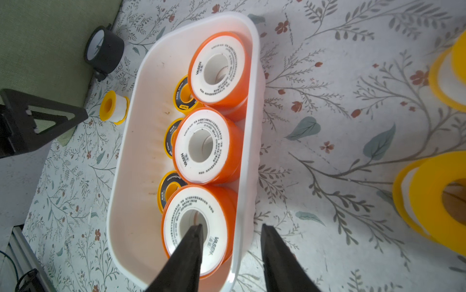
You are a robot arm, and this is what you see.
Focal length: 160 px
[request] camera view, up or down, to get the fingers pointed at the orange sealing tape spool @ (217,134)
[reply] up
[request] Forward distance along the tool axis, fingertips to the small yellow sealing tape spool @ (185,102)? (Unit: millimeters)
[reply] 166 millimetres
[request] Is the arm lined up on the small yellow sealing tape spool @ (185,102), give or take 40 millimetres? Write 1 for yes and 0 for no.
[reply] 0
